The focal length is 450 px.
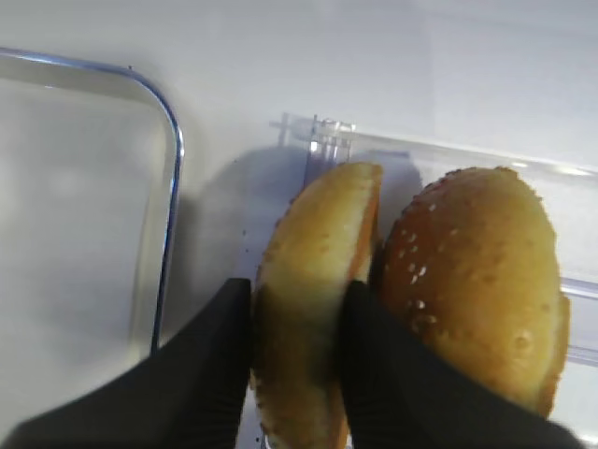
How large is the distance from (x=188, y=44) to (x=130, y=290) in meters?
0.113

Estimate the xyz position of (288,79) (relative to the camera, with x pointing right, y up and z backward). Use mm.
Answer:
(-6, 56, -194)

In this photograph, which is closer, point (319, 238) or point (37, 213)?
point (319, 238)

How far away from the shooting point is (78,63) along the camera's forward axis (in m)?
0.179

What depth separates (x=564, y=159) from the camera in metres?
0.188

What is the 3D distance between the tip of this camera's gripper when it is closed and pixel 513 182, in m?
0.066

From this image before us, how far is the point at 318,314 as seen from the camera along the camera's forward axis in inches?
4.32

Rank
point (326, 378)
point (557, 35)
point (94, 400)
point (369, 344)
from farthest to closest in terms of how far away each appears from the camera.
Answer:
point (557, 35), point (326, 378), point (369, 344), point (94, 400)

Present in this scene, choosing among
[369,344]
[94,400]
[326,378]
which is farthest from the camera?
[326,378]

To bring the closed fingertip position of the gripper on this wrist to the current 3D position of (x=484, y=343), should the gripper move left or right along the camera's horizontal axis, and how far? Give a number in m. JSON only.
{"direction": "right", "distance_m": 0.041}

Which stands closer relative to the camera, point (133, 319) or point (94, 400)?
point (94, 400)

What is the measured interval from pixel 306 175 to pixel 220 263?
56 mm

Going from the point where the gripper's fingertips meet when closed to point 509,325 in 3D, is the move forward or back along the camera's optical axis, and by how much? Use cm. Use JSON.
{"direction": "back", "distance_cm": 2.2}

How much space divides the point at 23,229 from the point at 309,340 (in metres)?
0.168

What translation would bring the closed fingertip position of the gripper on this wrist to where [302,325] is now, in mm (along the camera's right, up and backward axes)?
(1, -2, 13)

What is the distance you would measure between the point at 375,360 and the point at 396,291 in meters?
0.045

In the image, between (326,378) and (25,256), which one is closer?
(326,378)

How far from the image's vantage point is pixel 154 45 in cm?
19.7

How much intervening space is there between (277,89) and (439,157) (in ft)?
0.245

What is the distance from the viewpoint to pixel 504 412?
0.204ft

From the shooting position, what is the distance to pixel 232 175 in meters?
0.201

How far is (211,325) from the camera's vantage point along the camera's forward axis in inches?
3.58

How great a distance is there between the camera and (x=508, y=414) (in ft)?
0.203

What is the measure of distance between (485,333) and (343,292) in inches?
1.29

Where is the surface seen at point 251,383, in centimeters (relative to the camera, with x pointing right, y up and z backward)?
(-1.3, -4.6, -12.2)

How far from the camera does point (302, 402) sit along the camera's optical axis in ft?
0.362

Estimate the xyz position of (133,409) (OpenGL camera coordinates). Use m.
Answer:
(-0.022, -0.026, -0.061)
